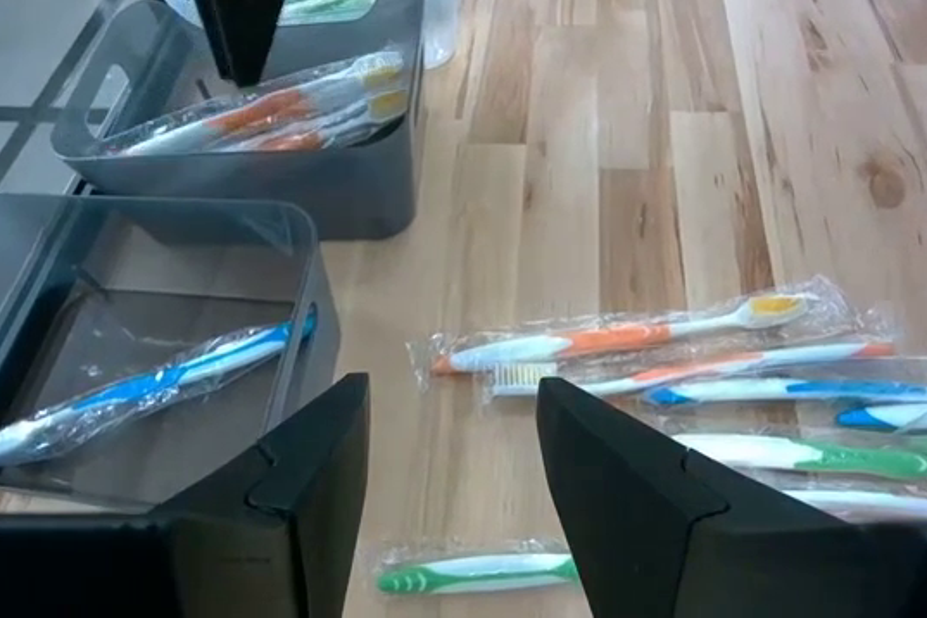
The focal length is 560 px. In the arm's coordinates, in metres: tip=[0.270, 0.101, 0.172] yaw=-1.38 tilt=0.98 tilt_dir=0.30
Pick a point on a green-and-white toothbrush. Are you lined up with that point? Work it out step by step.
Green-and-white toothbrush: at (510, 572)
Where the gripper would land, going straight down: (501, 572)
Error right in the picture ~ 0.003 m
Error up in the picture ~ 0.000 m
Picture right, in the arm's axes = (cos(yaw), sin(yaw)) = (cos(-1.38), sin(-1.38)) = (0.190, -0.982)
Picture up, in the arm's axes = (-sin(yaw), cos(yaw)) = (0.982, 0.190)
Move = error right * picture right + error up * picture up = 0.003 * (0.190, -0.982) + 0.000 * (0.982, 0.190) = (0.001, -0.003) m
Target = tip + move = (0.270, 0.101) + (0.001, -0.003) = (0.271, 0.098) m
Length of the move = sqrt(0.001**2 + (-0.003)**2) = 0.003 m
Lined up (within 0.02 m)? 0.003 < 0.02, so yes
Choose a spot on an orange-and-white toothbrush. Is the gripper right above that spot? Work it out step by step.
Orange-and-white toothbrush: at (772, 309)
Where the gripper would land, going straight down: (501, 572)
Error right in the picture ~ 0.143 m
Error up in the picture ~ 0.111 m
Picture right, in the arm's axes = (cos(yaw), sin(yaw)) = (cos(-1.38), sin(-1.38)) = (0.190, -0.982)
Picture up, in the arm's axes = (-sin(yaw), cos(yaw)) = (0.982, 0.190)
Move = error right * picture right + error up * picture up = 0.143 * (0.190, -0.982) + 0.111 * (0.982, 0.190) = (0.136, -0.119) m
Target = tip + move = (0.270, 0.101) + (0.136, -0.119) = (0.406, -0.018) m
Length of the move = sqrt(0.136**2 + (-0.119)**2) = 0.181 m
Lined up (within 0.02 m)? 0.181 >= 0.02, so no
